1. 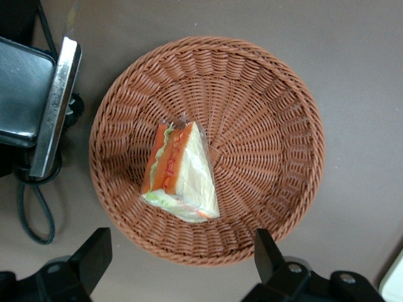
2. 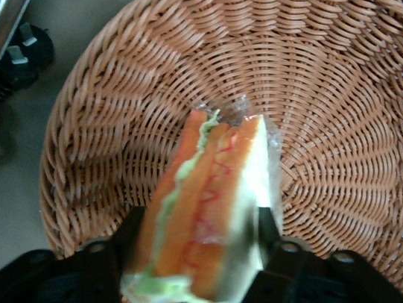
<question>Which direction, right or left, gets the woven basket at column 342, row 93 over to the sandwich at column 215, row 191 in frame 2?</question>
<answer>Left</answer>
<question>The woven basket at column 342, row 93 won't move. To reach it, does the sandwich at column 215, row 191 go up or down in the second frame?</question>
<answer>Up</answer>
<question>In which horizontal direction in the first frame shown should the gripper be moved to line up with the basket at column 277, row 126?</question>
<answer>Right</answer>
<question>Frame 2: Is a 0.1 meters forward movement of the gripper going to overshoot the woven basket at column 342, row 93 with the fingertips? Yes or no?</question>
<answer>Yes</answer>
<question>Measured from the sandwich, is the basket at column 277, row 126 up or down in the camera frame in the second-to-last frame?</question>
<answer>Up</answer>
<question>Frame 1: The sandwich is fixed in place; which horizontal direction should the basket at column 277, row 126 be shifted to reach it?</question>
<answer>Left</answer>
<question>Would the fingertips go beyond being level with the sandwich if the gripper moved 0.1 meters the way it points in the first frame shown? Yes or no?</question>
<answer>Yes</answer>
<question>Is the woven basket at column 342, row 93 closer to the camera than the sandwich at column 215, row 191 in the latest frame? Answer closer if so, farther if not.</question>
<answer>Farther</answer>
